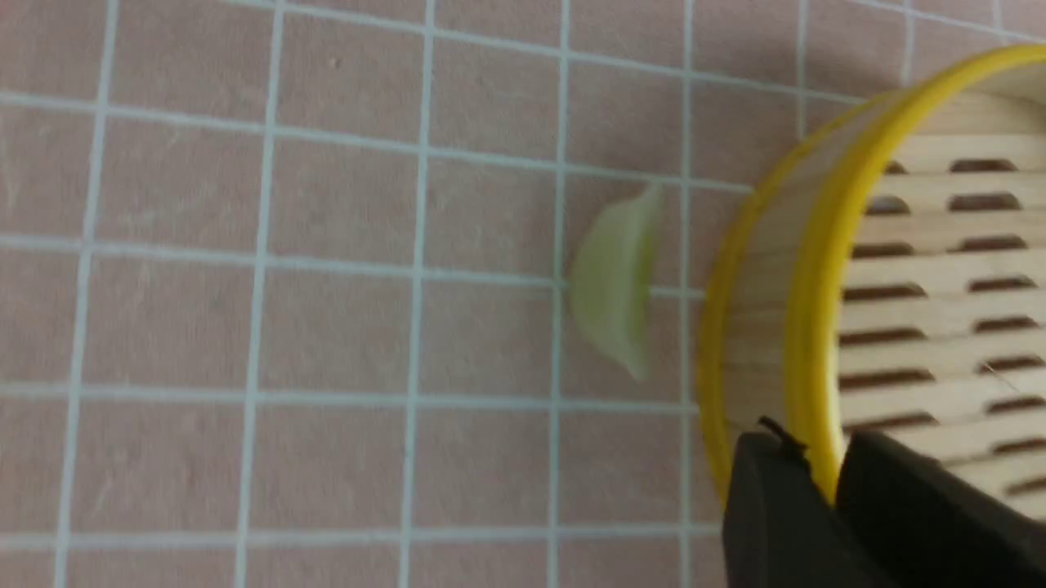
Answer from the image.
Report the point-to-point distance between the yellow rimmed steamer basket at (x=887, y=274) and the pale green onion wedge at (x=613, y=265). 95 millimeters
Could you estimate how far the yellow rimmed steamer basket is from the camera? 258 millimeters
